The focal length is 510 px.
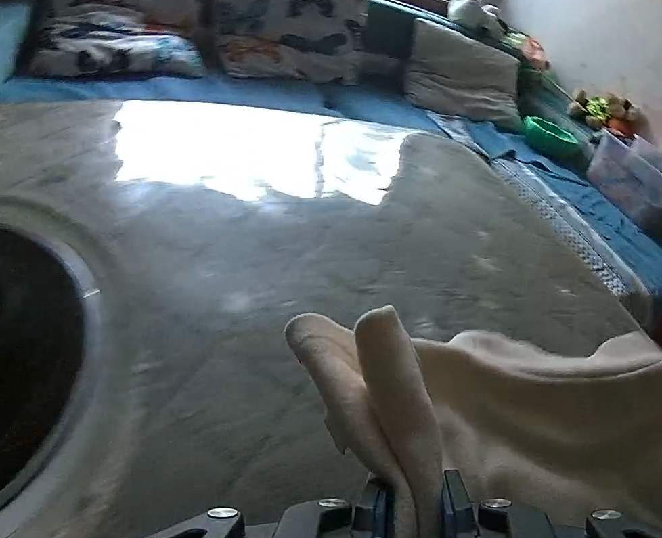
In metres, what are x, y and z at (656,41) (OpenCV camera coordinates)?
(1.399, -1.132, 1.783)

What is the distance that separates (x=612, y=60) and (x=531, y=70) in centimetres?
41.1

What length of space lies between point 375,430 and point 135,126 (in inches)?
15.93

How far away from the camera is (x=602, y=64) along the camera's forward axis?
2.07 metres

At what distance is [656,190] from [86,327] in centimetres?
195.4

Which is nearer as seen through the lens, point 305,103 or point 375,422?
point 375,422

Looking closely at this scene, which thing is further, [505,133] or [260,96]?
[505,133]

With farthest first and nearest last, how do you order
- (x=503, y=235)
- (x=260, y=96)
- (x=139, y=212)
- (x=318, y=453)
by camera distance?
(x=260, y=96)
(x=503, y=235)
(x=139, y=212)
(x=318, y=453)

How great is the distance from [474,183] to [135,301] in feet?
1.38

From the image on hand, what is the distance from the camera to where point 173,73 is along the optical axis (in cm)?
147.4

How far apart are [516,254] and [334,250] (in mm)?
197

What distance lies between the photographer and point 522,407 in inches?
7.53

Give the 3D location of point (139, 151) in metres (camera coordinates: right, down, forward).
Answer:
(-0.166, -0.105, 0.406)

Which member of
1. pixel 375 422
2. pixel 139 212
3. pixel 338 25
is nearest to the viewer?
pixel 375 422

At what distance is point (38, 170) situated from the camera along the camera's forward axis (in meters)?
0.35

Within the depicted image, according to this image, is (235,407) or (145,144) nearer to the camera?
(235,407)

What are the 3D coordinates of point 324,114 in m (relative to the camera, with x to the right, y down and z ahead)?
(-0.033, -0.499, 1.567)

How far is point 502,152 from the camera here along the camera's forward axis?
1.77m

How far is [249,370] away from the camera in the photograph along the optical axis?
25.6cm

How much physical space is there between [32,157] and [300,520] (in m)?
0.39

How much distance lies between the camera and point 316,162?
0.48m

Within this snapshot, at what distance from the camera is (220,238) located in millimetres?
339

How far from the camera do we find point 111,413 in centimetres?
21.1
